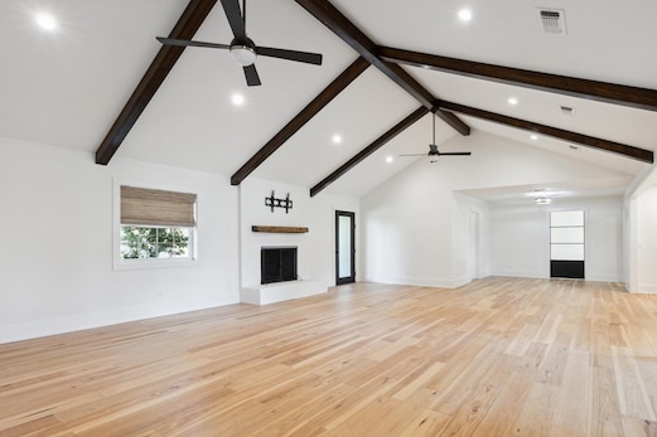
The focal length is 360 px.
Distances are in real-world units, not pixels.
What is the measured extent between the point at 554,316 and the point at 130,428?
573cm

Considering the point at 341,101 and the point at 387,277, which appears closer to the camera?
the point at 341,101

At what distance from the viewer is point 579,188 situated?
25.6 feet

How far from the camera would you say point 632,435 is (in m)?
2.09

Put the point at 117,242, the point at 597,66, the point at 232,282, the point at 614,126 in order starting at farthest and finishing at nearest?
the point at 232,282 > the point at 117,242 > the point at 614,126 > the point at 597,66

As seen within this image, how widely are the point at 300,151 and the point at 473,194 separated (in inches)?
185

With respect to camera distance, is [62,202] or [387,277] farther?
[387,277]

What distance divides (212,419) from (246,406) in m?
0.27

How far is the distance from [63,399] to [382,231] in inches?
312

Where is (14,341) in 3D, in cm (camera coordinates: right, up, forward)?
(-385, -154, 466)

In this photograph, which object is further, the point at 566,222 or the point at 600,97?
the point at 566,222

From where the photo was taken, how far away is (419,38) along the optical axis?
4.03m

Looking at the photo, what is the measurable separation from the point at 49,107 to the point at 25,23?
3.94 ft

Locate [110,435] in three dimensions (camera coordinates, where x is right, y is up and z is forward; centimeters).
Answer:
(-140, -141, 237)

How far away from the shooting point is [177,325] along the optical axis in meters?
5.35

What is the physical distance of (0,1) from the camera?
3.31m

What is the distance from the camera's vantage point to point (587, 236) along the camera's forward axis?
9448 mm

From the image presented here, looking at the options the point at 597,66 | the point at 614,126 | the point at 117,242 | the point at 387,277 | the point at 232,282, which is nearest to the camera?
the point at 597,66

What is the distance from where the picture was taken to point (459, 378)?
3080mm

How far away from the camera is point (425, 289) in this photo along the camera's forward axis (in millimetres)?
8479

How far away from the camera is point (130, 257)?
232 inches

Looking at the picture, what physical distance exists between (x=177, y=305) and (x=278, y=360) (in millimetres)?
3307

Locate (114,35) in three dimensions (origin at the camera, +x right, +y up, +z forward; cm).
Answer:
(-217, 186, 389)
